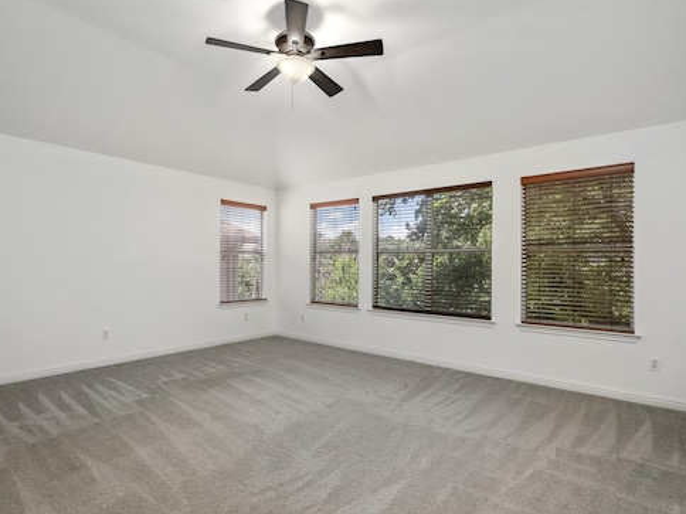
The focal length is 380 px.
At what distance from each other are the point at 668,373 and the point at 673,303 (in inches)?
24.1

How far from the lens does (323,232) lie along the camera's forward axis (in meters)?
6.13

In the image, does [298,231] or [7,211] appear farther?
[298,231]

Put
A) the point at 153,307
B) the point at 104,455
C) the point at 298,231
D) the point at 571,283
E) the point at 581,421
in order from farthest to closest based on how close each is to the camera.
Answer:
1. the point at 298,231
2. the point at 153,307
3. the point at 571,283
4. the point at 581,421
5. the point at 104,455

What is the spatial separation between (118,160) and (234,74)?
2.00m

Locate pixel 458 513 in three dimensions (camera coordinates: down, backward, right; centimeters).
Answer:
(131, -199, 58)

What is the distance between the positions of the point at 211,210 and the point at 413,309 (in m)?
3.26

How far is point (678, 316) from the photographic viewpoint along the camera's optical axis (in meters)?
3.61

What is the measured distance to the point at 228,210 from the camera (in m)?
5.92

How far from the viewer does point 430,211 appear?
5084 mm

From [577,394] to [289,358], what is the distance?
10.3 ft

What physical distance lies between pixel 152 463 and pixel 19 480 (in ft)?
2.37

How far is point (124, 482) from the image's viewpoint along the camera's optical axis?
206 centimetres

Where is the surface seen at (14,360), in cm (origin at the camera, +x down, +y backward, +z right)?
(108, -364, -343)

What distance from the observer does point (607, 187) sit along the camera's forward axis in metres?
3.98

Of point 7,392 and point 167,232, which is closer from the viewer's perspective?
point 7,392

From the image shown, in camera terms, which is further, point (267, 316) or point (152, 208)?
point (267, 316)

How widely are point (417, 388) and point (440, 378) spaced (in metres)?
0.47

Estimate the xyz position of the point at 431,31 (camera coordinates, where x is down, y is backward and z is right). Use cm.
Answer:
(-181, -318, 69)

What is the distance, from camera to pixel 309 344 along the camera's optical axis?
5.85 m

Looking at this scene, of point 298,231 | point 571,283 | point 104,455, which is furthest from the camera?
point 298,231

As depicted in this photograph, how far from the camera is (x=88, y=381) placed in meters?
3.75

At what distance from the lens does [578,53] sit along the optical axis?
3.23m
